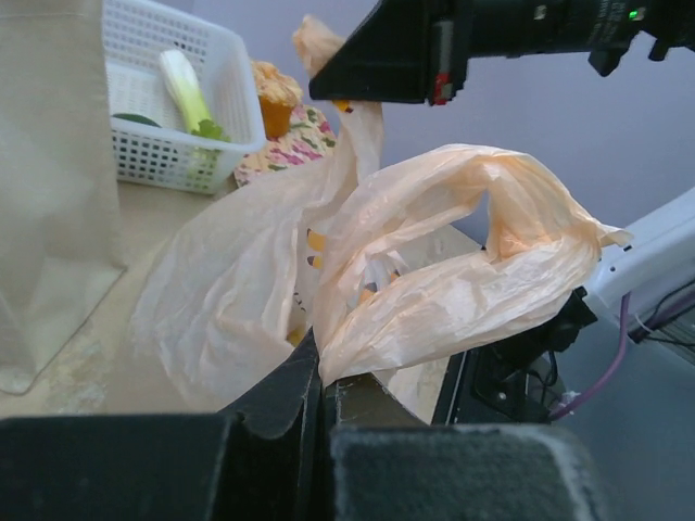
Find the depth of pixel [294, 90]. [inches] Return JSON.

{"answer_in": 26.6}

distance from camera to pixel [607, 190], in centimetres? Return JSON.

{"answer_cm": 69.3}

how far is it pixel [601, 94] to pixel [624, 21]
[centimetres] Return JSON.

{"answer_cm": 45.4}

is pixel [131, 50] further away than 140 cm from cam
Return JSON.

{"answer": false}

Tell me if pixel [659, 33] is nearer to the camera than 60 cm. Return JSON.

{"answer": true}

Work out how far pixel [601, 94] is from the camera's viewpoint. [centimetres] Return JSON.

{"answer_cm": 63.0}

